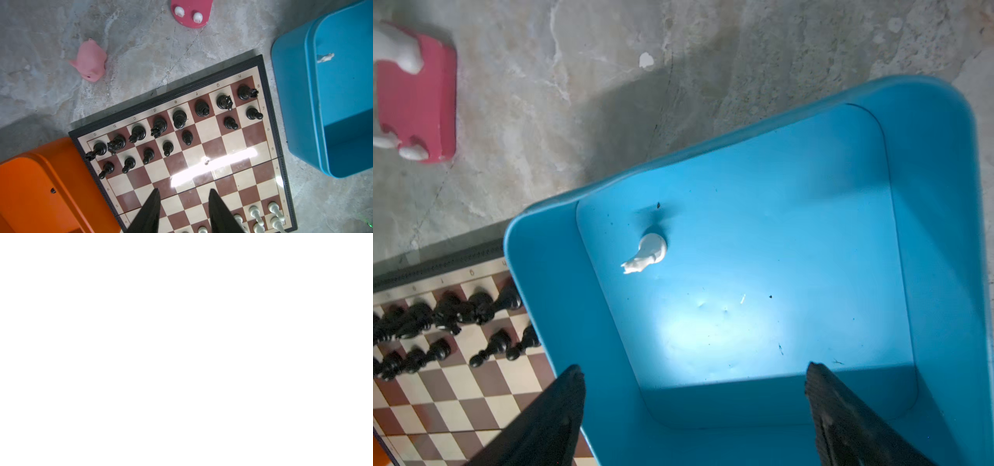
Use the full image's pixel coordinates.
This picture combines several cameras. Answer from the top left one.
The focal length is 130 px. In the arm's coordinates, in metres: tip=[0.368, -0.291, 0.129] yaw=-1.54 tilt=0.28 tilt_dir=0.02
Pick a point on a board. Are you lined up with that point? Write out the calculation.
Board: at (250, 181)
Spot straight below the gripper: (182, 143)
Gap right in the image ≈ 0.109 m
Gap up in the image ≈ -0.063 m
Image right, in the arm's axes = (cos(yaw), sin(yaw)) = (cos(-1.54), sin(-1.54)) = (0.031, -1.000)
Image up, in the arm's axes = (-sin(yaw), cos(yaw)) = (1.000, 0.031)
Move = gap right × image right + gap up × image up = 0.109 × (0.031, -1.000) + (-0.063) × (1.000, 0.031) = (-0.060, -0.111) m
Goal = tip + move = (0.368, -0.291) + (-0.060, -0.111) = (0.308, -0.402) m
Distance to move = √((-0.060)² + (-0.111)²) = 0.126 m
Lined up (within 0.02 m)? 0.126 ≥ 0.02, so no
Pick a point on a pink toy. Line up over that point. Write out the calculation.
Pink toy: at (91, 60)
Spot straight below the gripper: (182, 143)
Gap right in the image ≈ -0.111 m
Gap up in the image ≈ 0.104 m
Image right, in the arm's axes = (cos(yaw), sin(yaw)) = (cos(-1.54), sin(-1.54)) = (0.031, -1.000)
Image up, in the arm's axes = (-sin(yaw), cos(yaw)) = (1.000, 0.031)
Move = gap right × image right + gap up × image up = -0.111 × (0.031, -1.000) + 0.104 × (1.000, 0.031) = (0.101, 0.114) m
Goal = tip + move = (0.368, -0.291) + (0.101, 0.114) = (0.469, -0.177) m
Distance to move = √(0.101² + 0.114²) = 0.152 m
Lined up before moving (within 0.02 m)? 0.152 ≥ 0.02, so no
